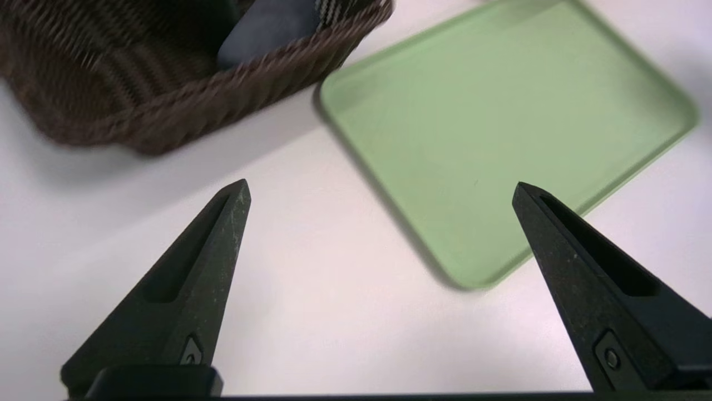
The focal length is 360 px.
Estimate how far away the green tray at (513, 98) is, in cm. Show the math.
Physical span ≈ 27.0 cm
Edge pixels: (441, 24), (586, 210)
Span in the image = √((586 − 441)² + (210 − 24)²) = 236 px
Depth = focal length × physical span ÷ span in the image = 360 × 27.0 ÷ 236 = 41.2 cm
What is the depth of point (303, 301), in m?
0.309
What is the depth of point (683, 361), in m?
0.063
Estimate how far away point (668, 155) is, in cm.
40.1
